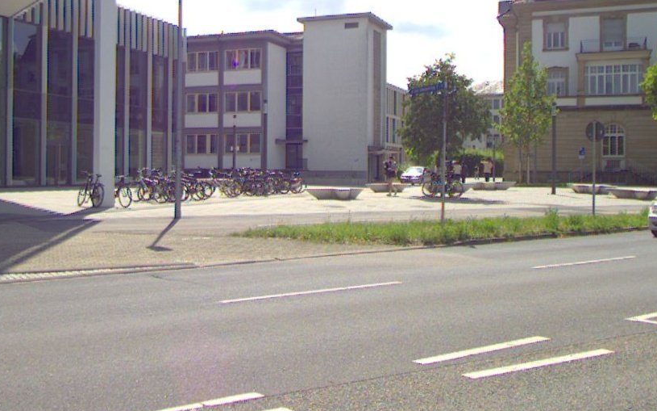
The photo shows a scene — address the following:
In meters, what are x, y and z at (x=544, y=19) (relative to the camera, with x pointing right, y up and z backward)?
(18.30, 15.39, -70.10)

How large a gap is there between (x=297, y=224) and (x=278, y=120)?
47.8 m

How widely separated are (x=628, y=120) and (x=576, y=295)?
198 feet

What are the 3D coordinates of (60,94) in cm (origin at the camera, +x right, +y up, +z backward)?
(-1399, 551, -3986)

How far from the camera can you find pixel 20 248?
12929mm

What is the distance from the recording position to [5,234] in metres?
14.5

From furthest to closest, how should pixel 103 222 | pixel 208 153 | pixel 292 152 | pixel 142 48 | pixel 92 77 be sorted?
pixel 292 152 → pixel 208 153 → pixel 142 48 → pixel 92 77 → pixel 103 222

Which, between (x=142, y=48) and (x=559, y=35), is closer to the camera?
(x=142, y=48)

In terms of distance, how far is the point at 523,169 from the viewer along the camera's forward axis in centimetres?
5563

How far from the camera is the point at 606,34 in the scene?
68719 millimetres

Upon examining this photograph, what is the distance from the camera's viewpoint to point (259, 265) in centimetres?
1185

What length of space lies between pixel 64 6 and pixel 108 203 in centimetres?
1995

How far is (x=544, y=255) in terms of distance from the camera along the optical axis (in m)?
13.3

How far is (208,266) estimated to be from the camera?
463 inches

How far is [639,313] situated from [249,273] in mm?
4755

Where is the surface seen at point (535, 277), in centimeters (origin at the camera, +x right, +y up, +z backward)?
(255, -85, -1040)

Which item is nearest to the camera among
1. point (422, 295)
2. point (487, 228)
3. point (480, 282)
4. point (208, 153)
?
point (422, 295)

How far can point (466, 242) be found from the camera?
15878 millimetres

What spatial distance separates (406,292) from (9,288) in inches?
181

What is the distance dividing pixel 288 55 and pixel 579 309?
60.8m

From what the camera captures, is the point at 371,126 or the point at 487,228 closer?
the point at 487,228

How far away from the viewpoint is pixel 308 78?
6405 cm

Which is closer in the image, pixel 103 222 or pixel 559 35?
pixel 103 222
